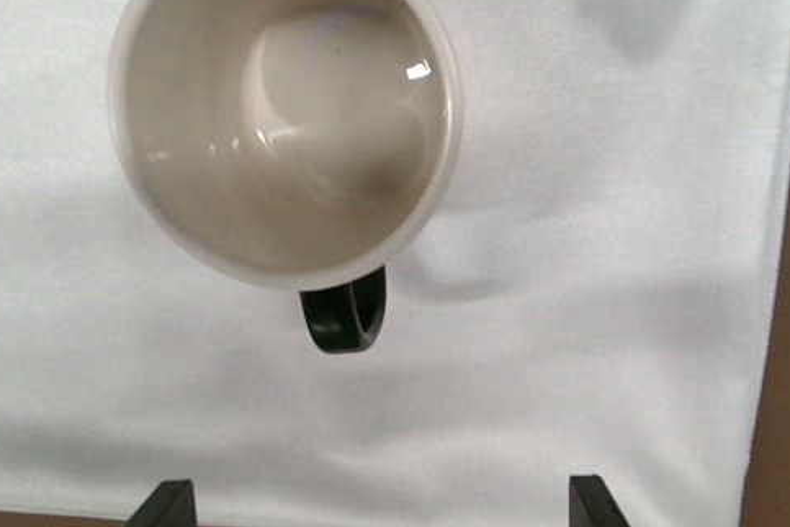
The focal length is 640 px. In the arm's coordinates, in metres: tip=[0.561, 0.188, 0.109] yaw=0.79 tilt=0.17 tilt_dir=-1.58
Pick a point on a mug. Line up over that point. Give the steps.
Mug: at (161, 213)
Going straight down, the gripper lands at: (426, 344)
Error right in the picture ≈ -0.071 m
Error up in the picture ≈ 0.066 m
Picture right, in the arm's axes = (cos(yaw), sin(yaw)) = (cos(0.79), sin(0.79)) = (0.704, 0.710)
Picture up, in the arm's axes = (-sin(yaw), cos(yaw)) = (-0.710, 0.704)
Move = error right × picture right + error up × picture up = -0.071 × (0.704, 0.710) + 0.066 × (-0.710, 0.704) = (-0.097, -0.004) m
New position = tip + move = (0.561, 0.188) + (-0.097, -0.004) = (0.464, 0.184) m
Distance to move = √((-0.097)² + (-0.004)²) = 0.097 m
Lined up to begin with (within 0.02 m)? 0.097 ≥ 0.02, so no
